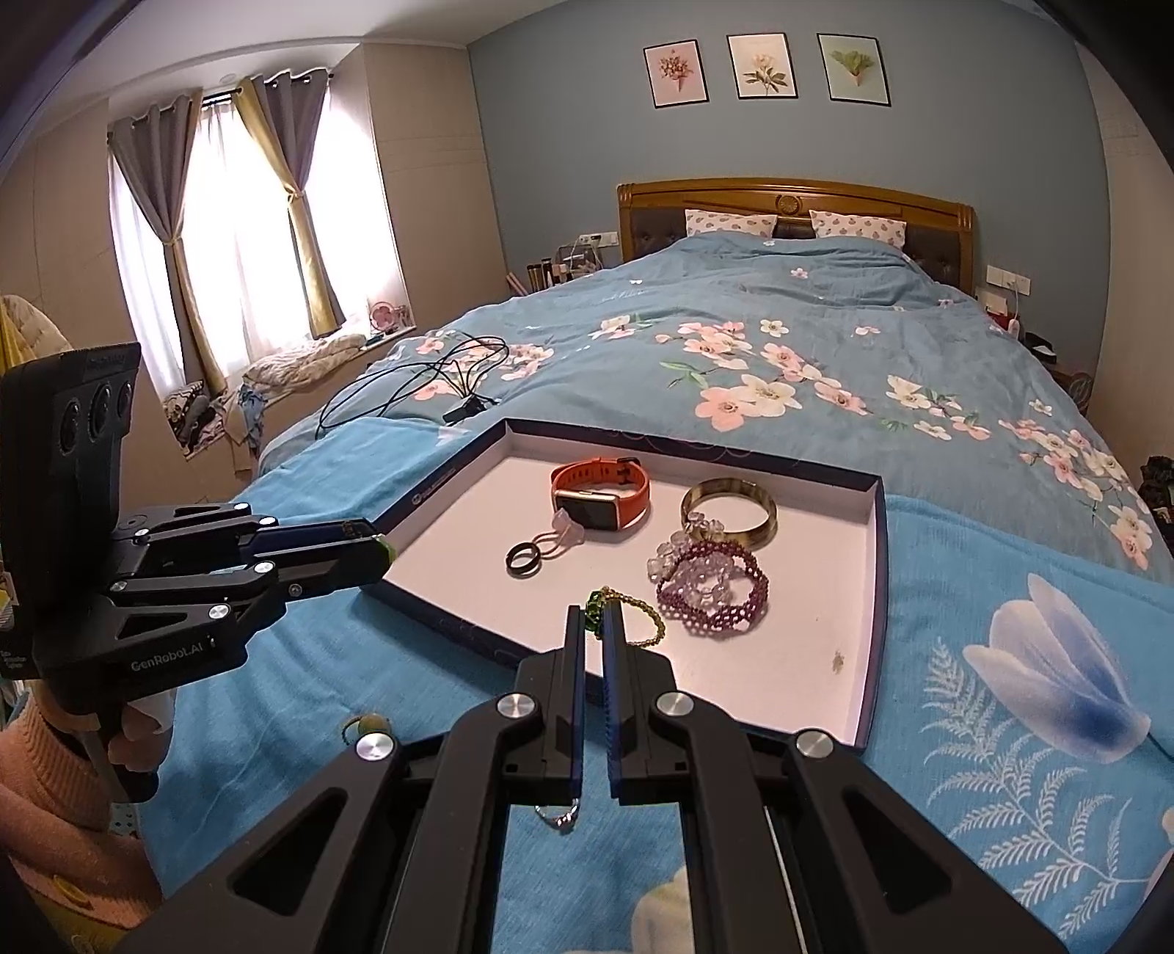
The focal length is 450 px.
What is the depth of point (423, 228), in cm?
209.4
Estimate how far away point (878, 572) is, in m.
0.198
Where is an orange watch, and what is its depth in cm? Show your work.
Position in the image: (593, 508)
Edge pixels: (552, 495), (649, 493)
Apparent span = sqrt((649 - 552)^2 + (495 - 493)^2) = 97 px
True span ≈ 6.1 cm
Depth = focal length * true span / apparent span = 450 * 6.1 / 97 = 28.3 cm
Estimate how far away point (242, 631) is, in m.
0.103
